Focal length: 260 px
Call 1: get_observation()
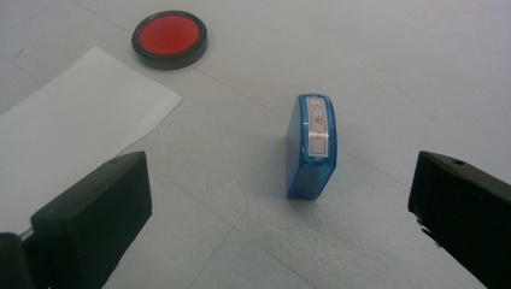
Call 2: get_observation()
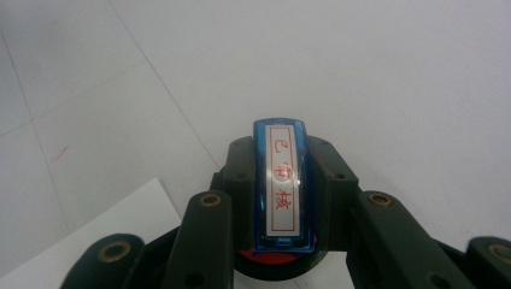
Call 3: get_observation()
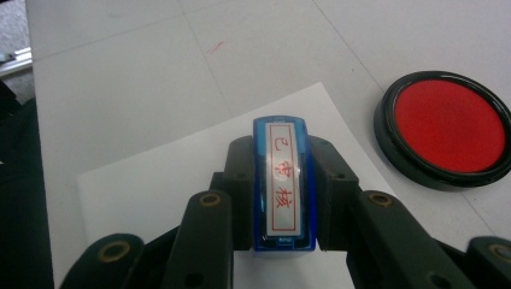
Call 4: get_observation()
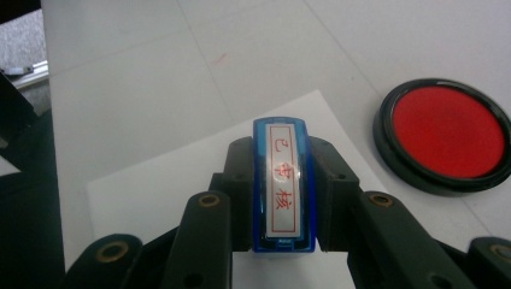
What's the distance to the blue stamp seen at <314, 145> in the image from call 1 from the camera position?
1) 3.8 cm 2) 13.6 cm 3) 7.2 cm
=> 2) 13.6 cm
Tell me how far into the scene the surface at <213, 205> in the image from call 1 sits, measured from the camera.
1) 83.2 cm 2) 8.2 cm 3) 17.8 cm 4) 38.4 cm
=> 3) 17.8 cm
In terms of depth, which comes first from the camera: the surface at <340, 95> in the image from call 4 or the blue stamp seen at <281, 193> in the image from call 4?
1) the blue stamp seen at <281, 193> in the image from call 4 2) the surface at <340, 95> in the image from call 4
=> 1) the blue stamp seen at <281, 193> in the image from call 4
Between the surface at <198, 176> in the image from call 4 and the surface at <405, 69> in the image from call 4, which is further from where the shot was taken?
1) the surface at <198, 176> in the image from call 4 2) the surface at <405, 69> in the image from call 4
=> 2) the surface at <405, 69> in the image from call 4
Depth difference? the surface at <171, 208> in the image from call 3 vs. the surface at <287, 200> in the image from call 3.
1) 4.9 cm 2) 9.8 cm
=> 1) 4.9 cm
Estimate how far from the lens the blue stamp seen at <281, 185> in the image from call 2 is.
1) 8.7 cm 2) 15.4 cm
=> 1) 8.7 cm
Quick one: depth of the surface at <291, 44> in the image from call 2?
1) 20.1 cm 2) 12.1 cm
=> 1) 20.1 cm
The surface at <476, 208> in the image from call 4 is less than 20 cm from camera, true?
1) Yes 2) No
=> 1) Yes
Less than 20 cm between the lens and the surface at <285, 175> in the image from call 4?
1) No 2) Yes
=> 2) Yes
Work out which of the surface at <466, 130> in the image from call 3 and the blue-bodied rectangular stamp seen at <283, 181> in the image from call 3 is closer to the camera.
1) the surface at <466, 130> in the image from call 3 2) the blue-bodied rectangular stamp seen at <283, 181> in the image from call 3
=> 2) the blue-bodied rectangular stamp seen at <283, 181> in the image from call 3
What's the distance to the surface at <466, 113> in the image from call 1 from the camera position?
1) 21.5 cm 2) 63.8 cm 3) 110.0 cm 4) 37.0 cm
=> 1) 21.5 cm
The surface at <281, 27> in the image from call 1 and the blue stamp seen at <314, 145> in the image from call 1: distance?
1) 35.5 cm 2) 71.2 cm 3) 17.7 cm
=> 3) 17.7 cm
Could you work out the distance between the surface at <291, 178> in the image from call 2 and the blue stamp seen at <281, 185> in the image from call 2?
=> 0.4 cm
